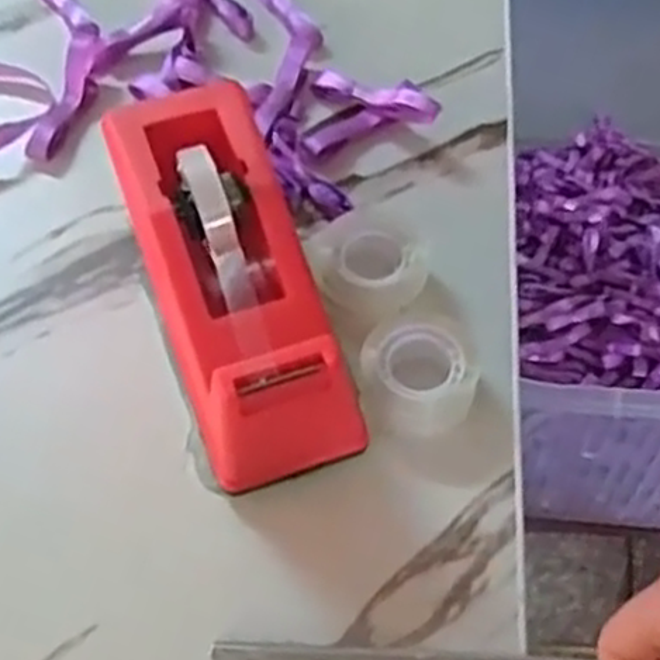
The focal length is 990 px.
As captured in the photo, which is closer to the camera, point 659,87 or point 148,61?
point 148,61

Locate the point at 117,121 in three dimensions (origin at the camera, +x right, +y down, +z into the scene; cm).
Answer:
(-8.3, -8.1, 41.0)

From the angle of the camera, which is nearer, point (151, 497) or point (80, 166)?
point (151, 497)

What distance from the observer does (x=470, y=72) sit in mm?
521

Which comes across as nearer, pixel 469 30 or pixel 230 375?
pixel 230 375

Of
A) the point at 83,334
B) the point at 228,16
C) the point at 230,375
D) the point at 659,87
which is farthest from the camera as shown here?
the point at 659,87

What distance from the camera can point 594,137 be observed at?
1003mm

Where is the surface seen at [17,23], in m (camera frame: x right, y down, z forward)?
(-0.159, -0.155, 0.540)

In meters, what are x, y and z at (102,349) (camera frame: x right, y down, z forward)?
(-0.095, 0.009, 0.427)

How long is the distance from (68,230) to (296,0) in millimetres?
183

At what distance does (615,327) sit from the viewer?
822 mm

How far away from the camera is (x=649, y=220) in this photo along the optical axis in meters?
0.93

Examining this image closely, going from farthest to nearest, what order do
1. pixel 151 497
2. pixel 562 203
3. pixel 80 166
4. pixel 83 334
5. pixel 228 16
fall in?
pixel 562 203
pixel 228 16
pixel 80 166
pixel 83 334
pixel 151 497

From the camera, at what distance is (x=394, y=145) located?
49.3cm

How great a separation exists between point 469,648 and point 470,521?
0.166ft

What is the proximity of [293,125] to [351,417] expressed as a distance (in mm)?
176

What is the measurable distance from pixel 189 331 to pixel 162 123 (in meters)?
0.09

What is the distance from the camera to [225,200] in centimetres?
37.7

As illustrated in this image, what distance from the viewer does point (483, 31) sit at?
0.53m

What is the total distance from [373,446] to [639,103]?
1.46 metres

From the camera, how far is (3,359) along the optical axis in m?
0.43

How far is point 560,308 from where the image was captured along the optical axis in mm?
842

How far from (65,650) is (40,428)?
0.309ft
